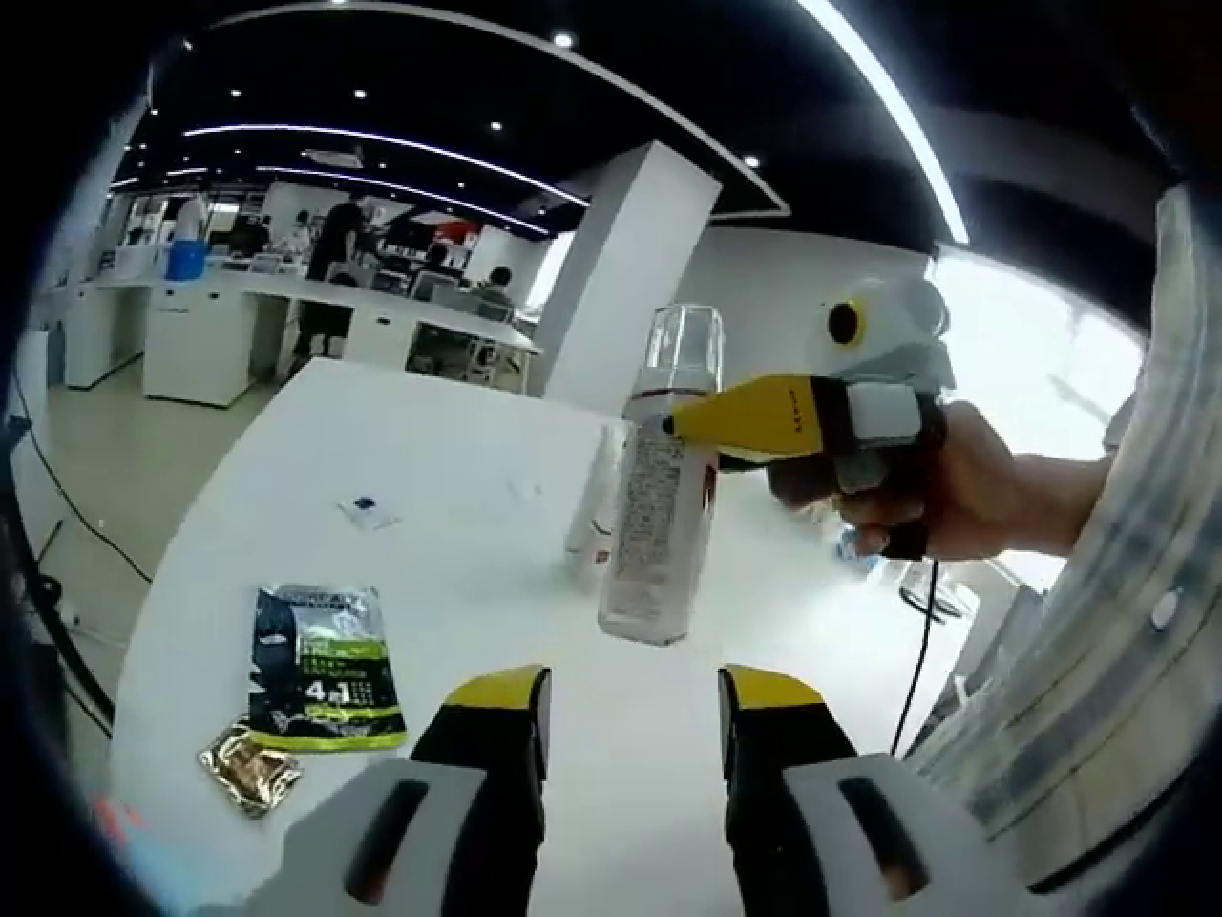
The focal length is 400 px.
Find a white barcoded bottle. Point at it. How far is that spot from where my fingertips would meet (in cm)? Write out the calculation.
Where the fingertips would meet: pixel (621, 639), depth ≈ 12.4 cm
White barcoded bottle: pixel (669, 478), depth ≈ 12.4 cm
Forward = object depth − fingertip depth = 12.4 − 12.4 = 0.0 cm
Right of the fingertips ≈ 1.5 cm
Down from the fingertips ≈ -5.2 cm
Straight-line distance = √(forward² + right² + down²) = √(0.0² + 1.5² + (-5.2)²) = 5.4 cm
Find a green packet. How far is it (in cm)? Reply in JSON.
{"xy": [325, 696], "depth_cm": 18.8}
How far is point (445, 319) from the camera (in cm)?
219.1
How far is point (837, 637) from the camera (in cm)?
54.4
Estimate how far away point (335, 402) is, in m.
0.595
